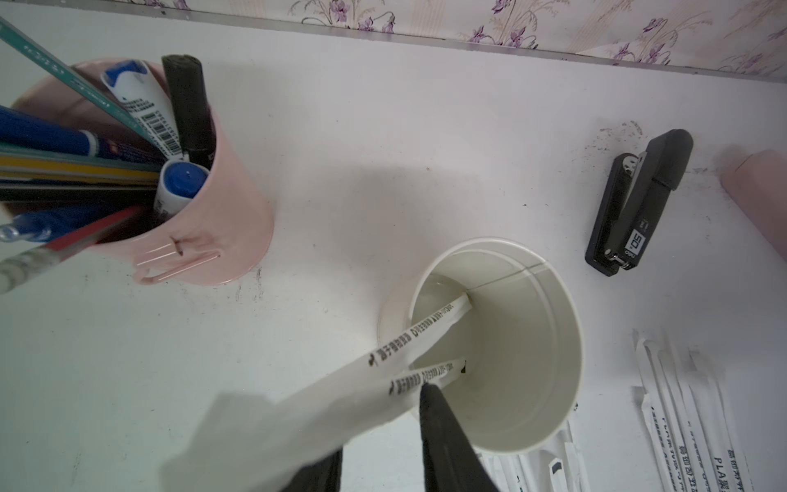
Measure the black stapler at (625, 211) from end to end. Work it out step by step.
Real size ≈ 14.8 cm
Edge pixels: (596, 269), (666, 132)
Size in the image = √((666 - 596)² + (269 - 132)²) = 154 px
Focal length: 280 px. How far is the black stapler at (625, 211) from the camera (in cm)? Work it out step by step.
Distance from the camera = focal length · real size / size in the image = 280 · 14.8 / 154 = 26.9 cm
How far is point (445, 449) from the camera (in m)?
0.067
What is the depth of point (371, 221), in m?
0.262
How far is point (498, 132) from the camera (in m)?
0.316
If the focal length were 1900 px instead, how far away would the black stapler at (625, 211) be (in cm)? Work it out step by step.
Distance from the camera = focal length · real size / size in the image = 1900 · 14.8 / 154 = 182.6 cm
